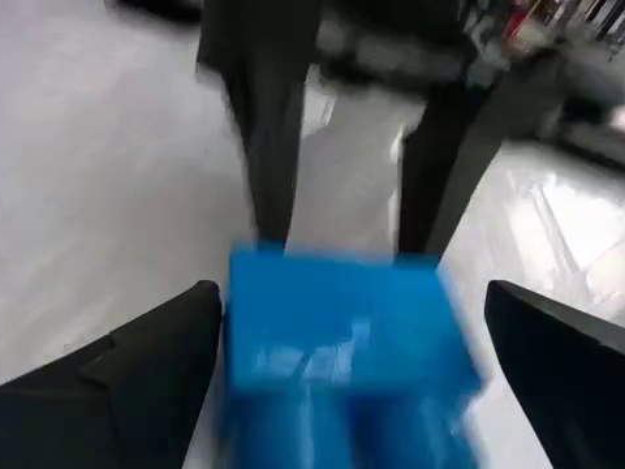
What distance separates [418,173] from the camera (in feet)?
0.518

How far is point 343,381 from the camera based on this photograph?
3.61 inches

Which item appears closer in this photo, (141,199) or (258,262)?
(258,262)

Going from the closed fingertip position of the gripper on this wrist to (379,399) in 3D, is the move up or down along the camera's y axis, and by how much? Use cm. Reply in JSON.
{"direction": "down", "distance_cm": 1.9}

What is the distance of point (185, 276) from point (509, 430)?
0.385 ft

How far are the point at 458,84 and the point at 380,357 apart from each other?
10.7cm

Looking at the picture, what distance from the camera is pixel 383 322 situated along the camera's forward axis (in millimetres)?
106

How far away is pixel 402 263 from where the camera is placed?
0.123 m

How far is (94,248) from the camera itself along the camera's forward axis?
0.456ft

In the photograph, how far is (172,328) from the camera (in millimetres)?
78

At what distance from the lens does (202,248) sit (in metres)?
0.152

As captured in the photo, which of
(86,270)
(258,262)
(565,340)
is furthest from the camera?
(86,270)

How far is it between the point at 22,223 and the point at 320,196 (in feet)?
0.379

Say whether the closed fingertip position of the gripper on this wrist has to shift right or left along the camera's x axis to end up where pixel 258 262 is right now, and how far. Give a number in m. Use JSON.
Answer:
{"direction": "left", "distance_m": 0.025}

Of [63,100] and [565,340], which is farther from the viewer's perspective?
[63,100]

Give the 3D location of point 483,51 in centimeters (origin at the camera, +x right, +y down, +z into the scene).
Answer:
(5.9, -6.3, 14.5)

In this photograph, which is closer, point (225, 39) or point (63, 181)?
point (225, 39)

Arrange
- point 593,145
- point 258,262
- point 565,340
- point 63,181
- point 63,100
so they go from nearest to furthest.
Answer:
point 565,340, point 258,262, point 63,181, point 63,100, point 593,145

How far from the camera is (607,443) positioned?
0.068m

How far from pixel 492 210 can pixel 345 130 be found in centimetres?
9.4

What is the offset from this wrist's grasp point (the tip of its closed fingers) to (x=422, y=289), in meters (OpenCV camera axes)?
(0.020, -0.003, 0.008)

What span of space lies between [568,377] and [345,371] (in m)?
0.043

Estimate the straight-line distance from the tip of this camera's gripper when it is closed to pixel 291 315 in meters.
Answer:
0.018

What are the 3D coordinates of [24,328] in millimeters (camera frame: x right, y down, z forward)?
(-79, 26, 114)

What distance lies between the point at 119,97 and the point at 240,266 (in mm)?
147

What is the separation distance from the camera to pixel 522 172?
27.3 centimetres

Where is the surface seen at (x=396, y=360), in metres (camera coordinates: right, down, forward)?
(0.020, 0.030, 0.099)
